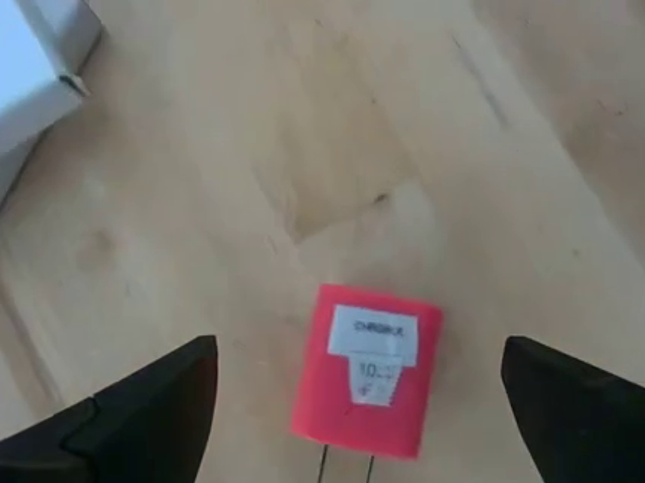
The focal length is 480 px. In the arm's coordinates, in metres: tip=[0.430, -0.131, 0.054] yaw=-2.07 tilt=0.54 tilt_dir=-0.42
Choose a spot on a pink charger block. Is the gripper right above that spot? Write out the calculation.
Pink charger block: pixel (361, 407)
Where the gripper would land: (363, 357)
Offset right in the image: about 0.000 m
Offset up in the image: about -0.012 m
Image right, in the arm's axes = (cos(yaw), sin(yaw)) = (cos(-2.07), sin(-2.07)) = (-0.479, -0.878)
Image up, in the arm's axes = (-sin(yaw), cos(yaw)) = (0.878, -0.479)
Move = offset right * image right + offset up * image up = 0.000 * (-0.479, -0.878) + (-0.012) * (0.878, -0.479) = (-0.011, 0.006) m
Goal = tip + move = (0.430, -0.131) + (-0.011, 0.006) = (0.419, -0.125) m
Length of the move = sqrt((-0.011)^2 + 0.006^2) = 0.013 m
Lined up (within 0.02 m)? 0.013 < 0.02, so yes
